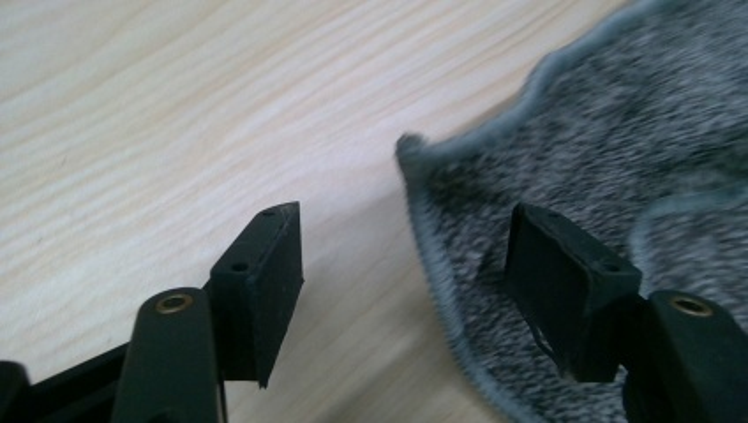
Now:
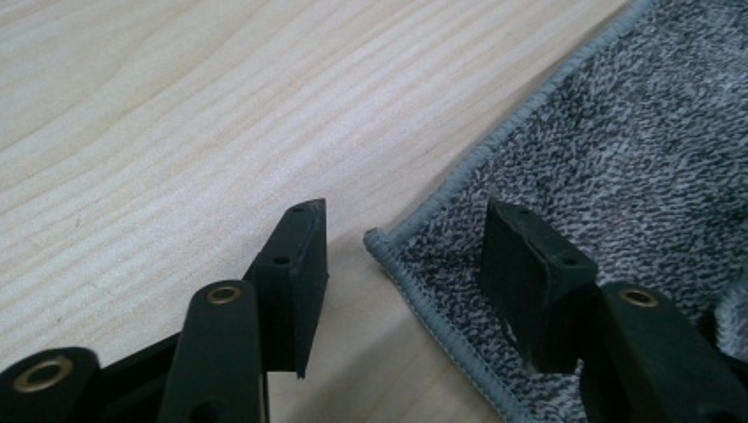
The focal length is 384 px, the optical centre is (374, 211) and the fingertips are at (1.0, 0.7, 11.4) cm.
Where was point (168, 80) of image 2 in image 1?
[156, 46]
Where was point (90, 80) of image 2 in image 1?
[87, 44]
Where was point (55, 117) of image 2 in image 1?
[53, 74]
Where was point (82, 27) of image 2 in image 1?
[83, 2]
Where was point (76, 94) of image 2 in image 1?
[73, 56]
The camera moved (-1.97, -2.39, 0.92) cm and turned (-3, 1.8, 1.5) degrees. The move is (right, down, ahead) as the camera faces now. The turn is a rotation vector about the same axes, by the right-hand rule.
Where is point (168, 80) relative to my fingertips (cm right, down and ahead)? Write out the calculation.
In image 1: (156, 46)
Lens distortion: small
Corrected for the turn = (156, 46) rotated by (3, -1.8, -1.5) degrees = (129, 24)
Disparity in y = 24 − 80 = -56 px
Pixels from centre = 24 − 211 = -187 px
Depth = (focal length × move down − pixels from centre × move ahead) ÷ disparity = (384 × (-2.39) − (-187) × 0.92) ÷ (-56) = (-917.76 − (-172.04)) ÷ (-56) = -745.72 ÷ (-56) = 13.3 cm
Right of the camera = (x − centre x) × depth ÷ focal length = (168 − 374) × 13.3 ÷ 384 = -7.1 cm
Down from the camera = (y − centre y) × depth ÷ focal length = (80 − 211) × 13.3 ÷ 384 = -4.5 cm
Offset = (right, down, depth) − fingertips = (-7.1, -4.5, 13.3) − (1.0, 0.7, 11.4) = (-8.1, -5.2, 1.9) cm
If I closed now, would that point be between the fingertips? no
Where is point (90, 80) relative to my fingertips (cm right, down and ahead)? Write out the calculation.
In image 1: (87, 44)
Lens distortion: small
Corrected for the turn = (87, 44) rotated by (3, -1.8, -1.5) degrees = (55, 23)
Disparity in y = 23 − 80 = -57 px
Pixels from centre = 23 − 211 = -188 px
Depth = (focal length × move down − pixels from centre × move ahead) ÷ disparity = (384 × (-2.39) − (-188) × 0.92) ÷ (-57) = (-917.76 − (-172.96)) ÷ (-57) = -744.8 ÷ (-57) = 13.1 cm
Right of the camera ≈ -9.8 cm
Down from the camera ≈ -4.6 cm
Offset = (right, down, depth) − fingertips = (-9.8, -4.6, 13.1) − (1.0, 0.7, 11.4) = (-10.8, -5.3, 1.7) cm
If I closed now, would that point be between the fingertips? no
